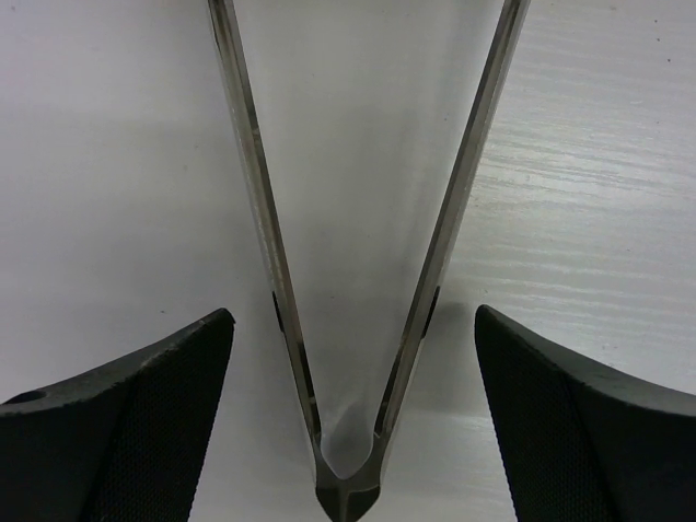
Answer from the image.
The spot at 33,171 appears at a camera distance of one hundred sixty-four millimetres.
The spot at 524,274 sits one hundred fifty-three millimetres from the camera.
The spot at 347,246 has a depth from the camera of one hundred fifty-seven millimetres.
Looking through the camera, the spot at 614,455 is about sixty-seven millimetres away.
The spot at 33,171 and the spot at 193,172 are sixty-three millimetres apart.
